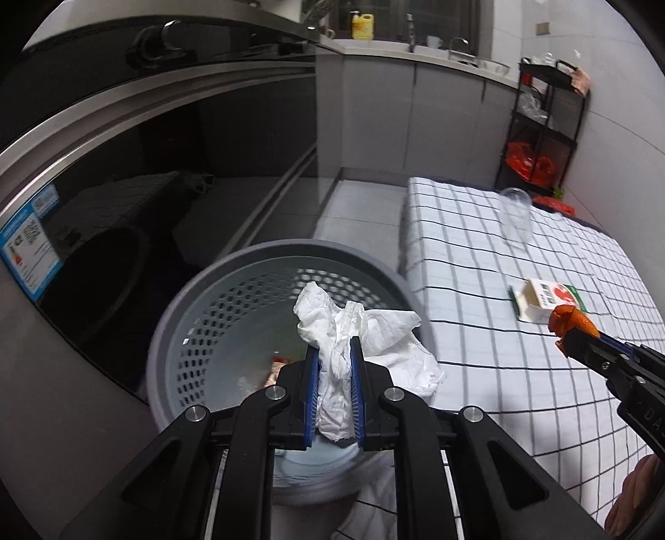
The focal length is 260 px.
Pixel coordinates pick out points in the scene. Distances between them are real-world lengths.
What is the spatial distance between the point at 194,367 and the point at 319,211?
2.963 ft

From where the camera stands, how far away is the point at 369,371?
9.1 centimetres

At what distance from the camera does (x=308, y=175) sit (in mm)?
816

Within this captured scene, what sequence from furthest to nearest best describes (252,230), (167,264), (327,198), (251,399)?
(327,198) → (252,230) → (167,264) → (251,399)

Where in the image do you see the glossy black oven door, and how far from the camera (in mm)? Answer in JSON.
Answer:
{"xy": [173, 174], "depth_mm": 257}

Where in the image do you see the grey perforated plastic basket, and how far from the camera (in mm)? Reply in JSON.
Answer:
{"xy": [233, 300], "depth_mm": 305}

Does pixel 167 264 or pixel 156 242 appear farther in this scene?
pixel 167 264

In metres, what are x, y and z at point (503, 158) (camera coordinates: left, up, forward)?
(-0.876, 0.586, 1.030)

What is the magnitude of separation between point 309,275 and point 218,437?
26.2cm

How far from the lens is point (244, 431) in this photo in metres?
0.06

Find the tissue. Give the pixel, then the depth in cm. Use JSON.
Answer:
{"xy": [359, 329], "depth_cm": 12.5}

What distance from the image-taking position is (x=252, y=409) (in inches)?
2.69

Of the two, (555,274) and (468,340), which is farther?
(555,274)

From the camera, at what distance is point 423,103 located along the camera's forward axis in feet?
3.42

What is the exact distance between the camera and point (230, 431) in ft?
0.21

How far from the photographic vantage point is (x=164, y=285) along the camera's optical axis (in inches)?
10.85

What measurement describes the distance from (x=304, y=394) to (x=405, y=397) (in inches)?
1.34

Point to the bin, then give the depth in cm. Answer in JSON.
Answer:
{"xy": [233, 267], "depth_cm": 28.6}

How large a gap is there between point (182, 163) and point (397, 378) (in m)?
0.33

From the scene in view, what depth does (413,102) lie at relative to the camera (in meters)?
1.05

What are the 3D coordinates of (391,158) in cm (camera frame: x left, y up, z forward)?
(-32.1, 61.4, 130.0)
